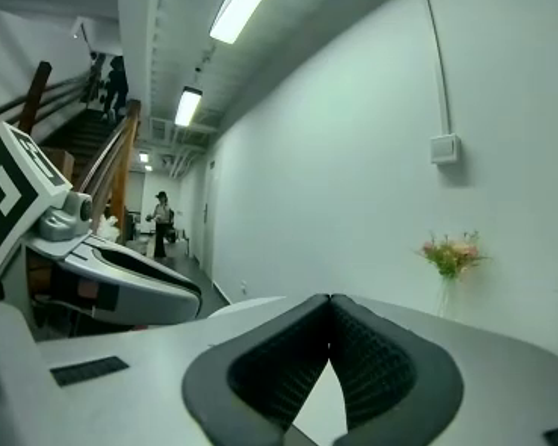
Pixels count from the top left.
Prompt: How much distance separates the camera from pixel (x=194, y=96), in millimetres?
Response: 2296

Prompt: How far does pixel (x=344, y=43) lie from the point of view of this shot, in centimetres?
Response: 100.5

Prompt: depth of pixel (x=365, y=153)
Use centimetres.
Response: 89.8

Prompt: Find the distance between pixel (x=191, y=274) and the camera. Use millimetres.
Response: 4055

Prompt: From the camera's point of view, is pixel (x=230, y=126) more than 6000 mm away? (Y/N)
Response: N.

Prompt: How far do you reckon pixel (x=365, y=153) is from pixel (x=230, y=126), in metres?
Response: 2.618

